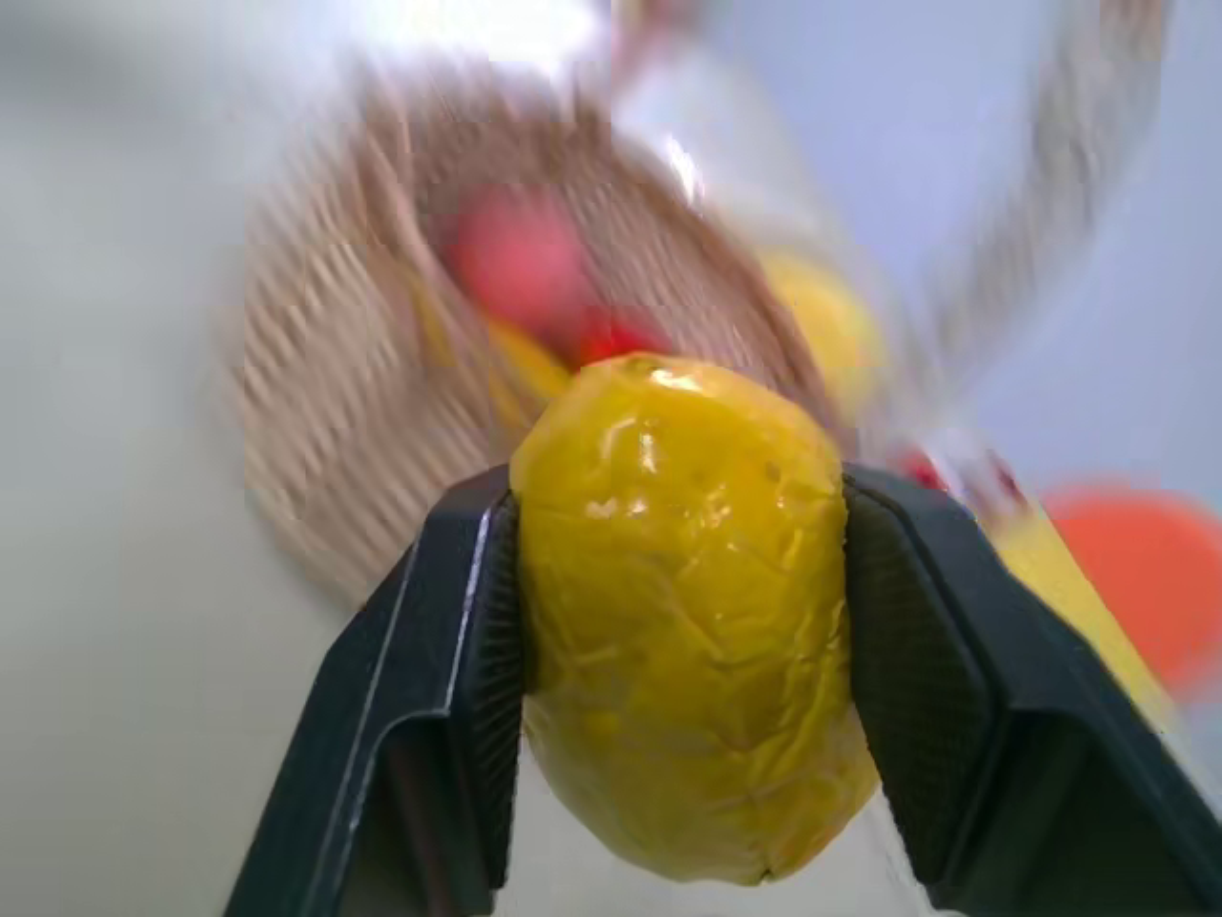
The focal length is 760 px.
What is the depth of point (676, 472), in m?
0.078
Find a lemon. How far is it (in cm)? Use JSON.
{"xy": [694, 726], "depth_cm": 7.6}
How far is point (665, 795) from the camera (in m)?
0.080
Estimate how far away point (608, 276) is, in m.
0.332
